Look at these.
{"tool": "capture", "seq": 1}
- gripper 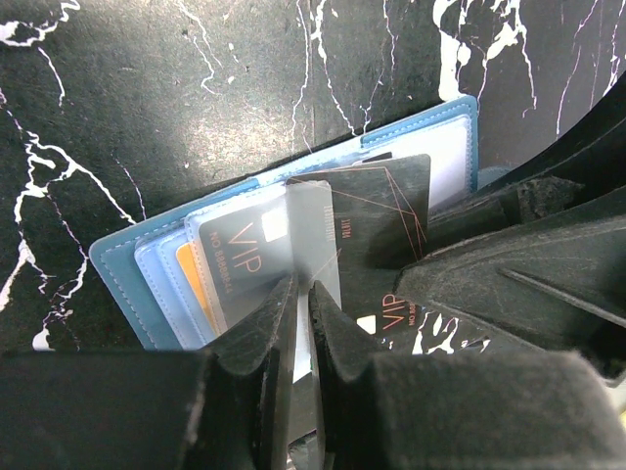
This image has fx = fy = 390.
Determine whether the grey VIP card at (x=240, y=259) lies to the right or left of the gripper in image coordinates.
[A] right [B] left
[B]
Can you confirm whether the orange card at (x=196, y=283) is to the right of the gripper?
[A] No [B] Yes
[A]
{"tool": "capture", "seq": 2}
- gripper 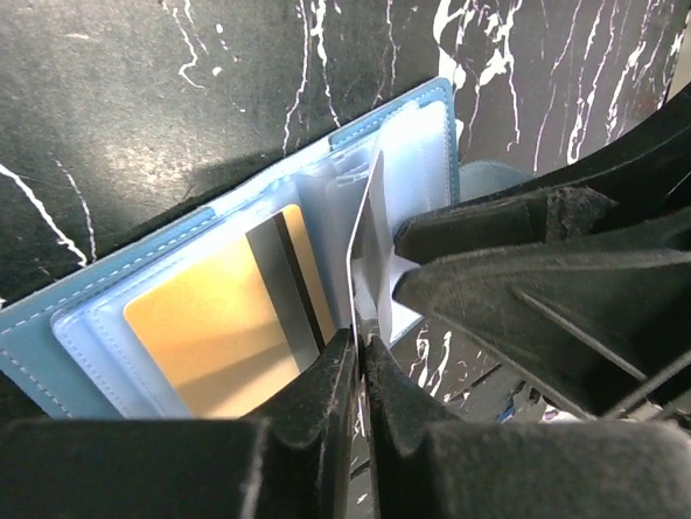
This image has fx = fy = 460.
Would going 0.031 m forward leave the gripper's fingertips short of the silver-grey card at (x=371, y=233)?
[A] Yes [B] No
[B]
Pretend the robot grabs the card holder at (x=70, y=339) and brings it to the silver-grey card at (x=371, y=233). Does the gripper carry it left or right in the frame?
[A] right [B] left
[A]
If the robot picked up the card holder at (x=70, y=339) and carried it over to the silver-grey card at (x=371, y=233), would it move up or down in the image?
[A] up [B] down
[A]
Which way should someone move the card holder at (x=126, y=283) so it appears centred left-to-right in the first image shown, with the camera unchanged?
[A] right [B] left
[A]
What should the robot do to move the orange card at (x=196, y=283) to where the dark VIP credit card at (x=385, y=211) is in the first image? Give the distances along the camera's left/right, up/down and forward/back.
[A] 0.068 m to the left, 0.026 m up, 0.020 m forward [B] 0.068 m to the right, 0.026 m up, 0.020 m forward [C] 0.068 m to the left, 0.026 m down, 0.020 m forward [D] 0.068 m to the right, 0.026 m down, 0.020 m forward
[B]
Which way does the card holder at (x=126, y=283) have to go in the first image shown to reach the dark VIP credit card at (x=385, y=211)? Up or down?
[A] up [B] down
[A]
